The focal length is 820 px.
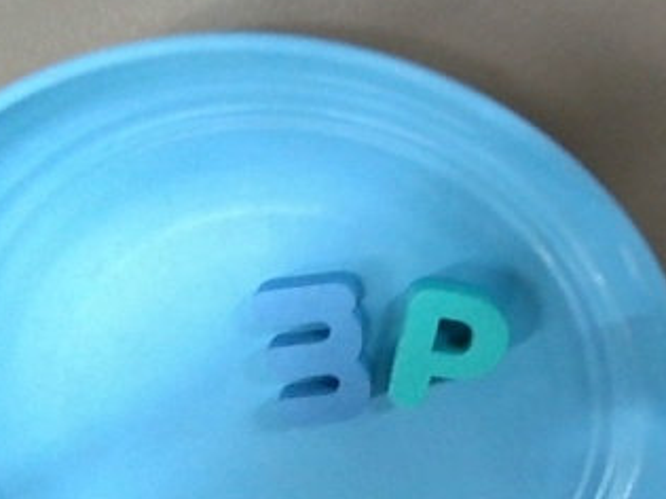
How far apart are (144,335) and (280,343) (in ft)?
0.106

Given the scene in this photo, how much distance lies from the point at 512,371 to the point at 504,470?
29mm

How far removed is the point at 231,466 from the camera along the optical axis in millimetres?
212

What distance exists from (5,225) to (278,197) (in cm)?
5.8

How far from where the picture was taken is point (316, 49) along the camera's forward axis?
0.157 metres

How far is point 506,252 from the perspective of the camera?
18.4cm

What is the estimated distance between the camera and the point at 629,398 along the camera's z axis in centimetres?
18.7

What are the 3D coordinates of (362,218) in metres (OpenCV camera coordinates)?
(0.007, -0.007, 0.188)

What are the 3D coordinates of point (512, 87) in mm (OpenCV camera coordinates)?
(40, -36, 183)

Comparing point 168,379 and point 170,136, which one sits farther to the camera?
point 168,379

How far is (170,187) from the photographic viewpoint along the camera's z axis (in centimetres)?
18.8

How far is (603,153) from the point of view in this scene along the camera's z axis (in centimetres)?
18.5

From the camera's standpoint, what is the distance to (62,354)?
0.673 ft

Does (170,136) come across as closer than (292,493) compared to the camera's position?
Yes

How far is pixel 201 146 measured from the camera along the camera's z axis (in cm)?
18.3

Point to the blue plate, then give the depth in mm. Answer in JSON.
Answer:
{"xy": [43, 252], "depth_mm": 195}

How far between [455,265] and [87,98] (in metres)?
0.084

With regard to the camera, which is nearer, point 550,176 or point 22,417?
point 550,176
